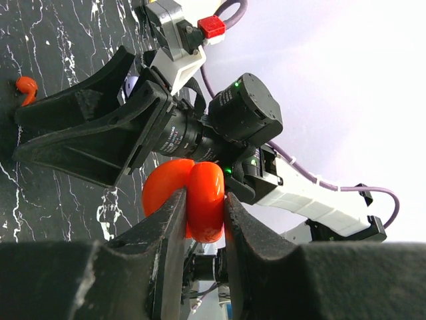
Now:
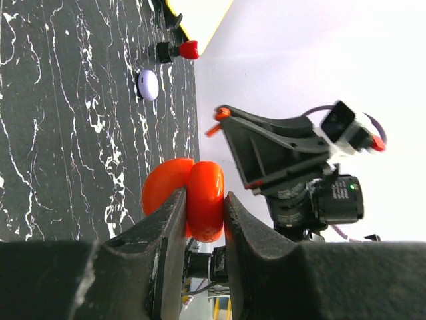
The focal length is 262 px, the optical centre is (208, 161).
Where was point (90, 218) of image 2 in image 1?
[81, 216]
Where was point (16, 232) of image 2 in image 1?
[4, 226]
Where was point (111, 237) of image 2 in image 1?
[106, 236]
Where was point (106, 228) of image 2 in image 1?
[99, 227]
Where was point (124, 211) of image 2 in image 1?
[118, 211]
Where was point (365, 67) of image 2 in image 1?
[354, 58]
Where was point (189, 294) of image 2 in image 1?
[196, 297]
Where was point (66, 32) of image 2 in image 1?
[47, 42]
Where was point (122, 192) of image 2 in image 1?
[114, 192]
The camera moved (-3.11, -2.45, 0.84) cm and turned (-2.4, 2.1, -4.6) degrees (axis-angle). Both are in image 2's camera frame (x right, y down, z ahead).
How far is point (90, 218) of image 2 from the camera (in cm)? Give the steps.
Same point in image 1: (81, 216)
Lens distortion: small
Without the rotation = (81, 216) rotated by (2.4, -2.1, 4.6) degrees = (66, 195)
Shift in x = 66 - 90 = -24 px
Pixels from centre = 66 - 208 = -142 px
Depth = (focal length * move right - pixels from centre * move ahead) / shift = (262 * (-3.11) - (-142) * 0.84) / (-24) = (-814.82 - (-119.28)) / (-24) = -695.54 / (-24) = 29.0 cm
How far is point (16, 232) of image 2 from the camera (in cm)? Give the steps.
Same point in image 1: (4, 226)
Lens distortion: small
Without the rotation = (4, 226) rotated by (2.4, -2.1, 4.6) degrees = (-14, 199)
Shift in y = 199 - 232 = -33 px
Pixels from centre = 199 - 161 = 38 px
Depth = (focal length * move down - pixels from centre * move ahead) / shift = (262 * (-2.45) - 38 * 0.84) / (-33) = (-641.9 - 31.92) / (-33) = -673.82 / (-33) = 20.4 cm
